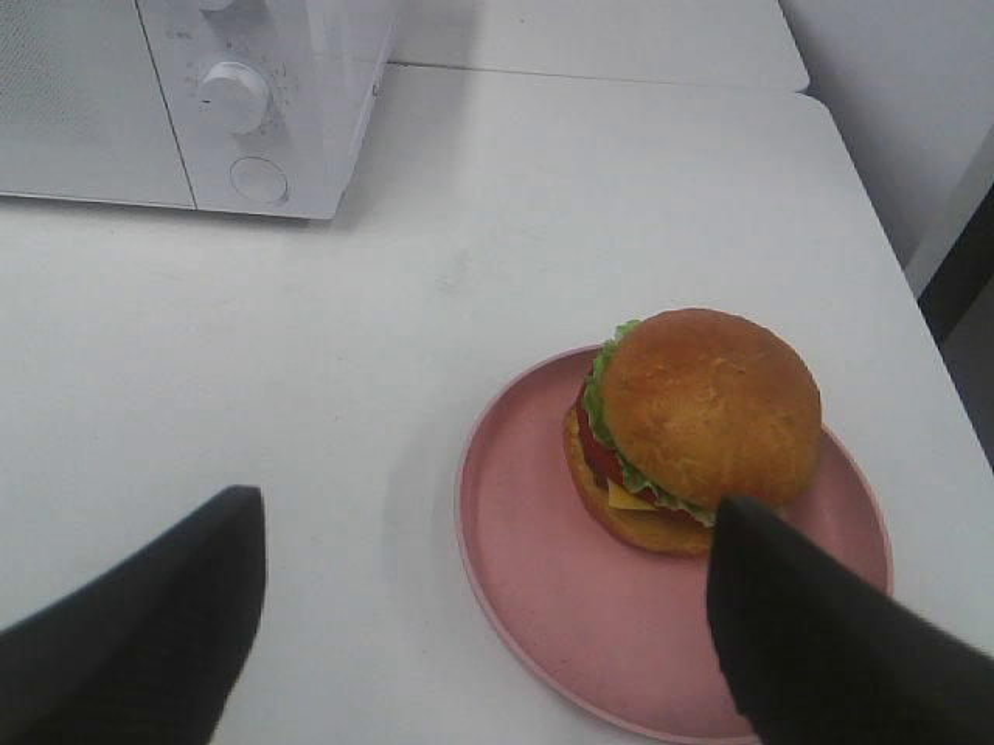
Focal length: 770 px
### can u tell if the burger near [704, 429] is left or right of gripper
right

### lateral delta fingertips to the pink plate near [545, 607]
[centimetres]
right 2.6 cm

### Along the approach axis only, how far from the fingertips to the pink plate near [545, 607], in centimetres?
18.8 cm

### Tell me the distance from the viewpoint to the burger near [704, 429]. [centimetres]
31.9 cm

